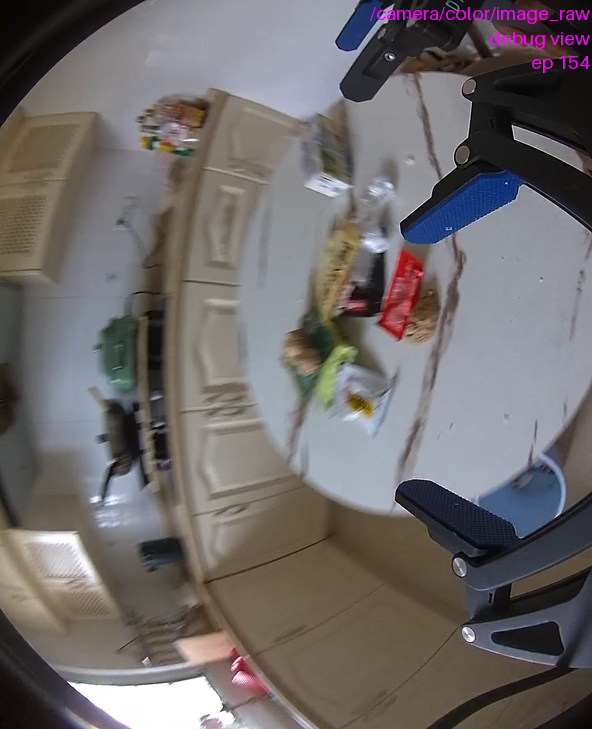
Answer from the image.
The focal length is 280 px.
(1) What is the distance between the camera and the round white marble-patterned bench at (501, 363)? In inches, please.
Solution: 6.9 inches
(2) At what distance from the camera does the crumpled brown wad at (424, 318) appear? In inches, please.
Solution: 8.9 inches
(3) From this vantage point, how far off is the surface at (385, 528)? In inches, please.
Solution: 41.4 inches
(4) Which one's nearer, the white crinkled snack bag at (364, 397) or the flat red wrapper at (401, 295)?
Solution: The flat red wrapper
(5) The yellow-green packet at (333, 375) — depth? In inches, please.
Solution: 12.3 inches
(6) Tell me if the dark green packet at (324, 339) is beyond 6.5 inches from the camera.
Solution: Yes
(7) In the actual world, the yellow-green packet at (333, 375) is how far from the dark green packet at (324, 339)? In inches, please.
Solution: 1.6 inches
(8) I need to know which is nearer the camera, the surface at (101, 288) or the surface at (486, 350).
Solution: The surface at (486, 350)
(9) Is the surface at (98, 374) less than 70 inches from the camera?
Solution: Yes
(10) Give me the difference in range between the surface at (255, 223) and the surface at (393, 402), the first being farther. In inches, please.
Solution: 8.9 inches
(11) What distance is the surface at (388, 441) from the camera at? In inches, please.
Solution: 10.1 inches
